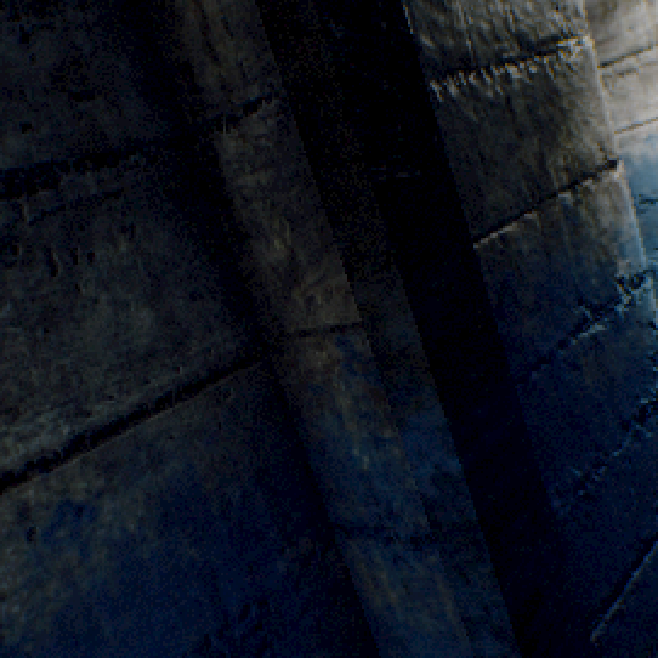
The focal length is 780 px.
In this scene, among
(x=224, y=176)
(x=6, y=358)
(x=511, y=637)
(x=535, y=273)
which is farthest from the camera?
(x=535, y=273)

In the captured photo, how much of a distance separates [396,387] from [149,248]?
0.39 m

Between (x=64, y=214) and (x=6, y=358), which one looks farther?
(x=64, y=214)

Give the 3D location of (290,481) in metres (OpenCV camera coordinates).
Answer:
(-0.06, 0.25, 1.21)

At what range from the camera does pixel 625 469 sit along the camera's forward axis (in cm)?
208

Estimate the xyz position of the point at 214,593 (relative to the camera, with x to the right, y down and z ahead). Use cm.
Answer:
(-17, 38, 108)

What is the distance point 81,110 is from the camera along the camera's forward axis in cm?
104

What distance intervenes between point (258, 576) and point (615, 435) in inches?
49.7

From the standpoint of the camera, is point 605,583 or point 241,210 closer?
point 241,210

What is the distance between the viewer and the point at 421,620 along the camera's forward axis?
3.97ft

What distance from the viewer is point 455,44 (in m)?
1.74

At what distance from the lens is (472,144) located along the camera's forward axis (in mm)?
1738

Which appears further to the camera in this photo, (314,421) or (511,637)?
(314,421)

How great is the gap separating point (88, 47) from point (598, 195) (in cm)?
152

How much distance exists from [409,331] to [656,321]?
63.6 inches

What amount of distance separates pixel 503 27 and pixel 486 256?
57 centimetres

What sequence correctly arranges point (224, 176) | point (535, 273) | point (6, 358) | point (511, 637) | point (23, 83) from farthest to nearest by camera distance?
point (535, 273) → point (224, 176) → point (511, 637) → point (23, 83) → point (6, 358)

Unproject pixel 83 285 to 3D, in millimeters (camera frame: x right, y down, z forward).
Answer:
(-321, -53, 1004)

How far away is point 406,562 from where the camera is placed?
119cm

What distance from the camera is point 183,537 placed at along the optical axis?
105 cm

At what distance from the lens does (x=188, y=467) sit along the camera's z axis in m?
1.08

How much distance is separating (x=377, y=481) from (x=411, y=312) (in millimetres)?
313

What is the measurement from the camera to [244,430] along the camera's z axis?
3.81 feet
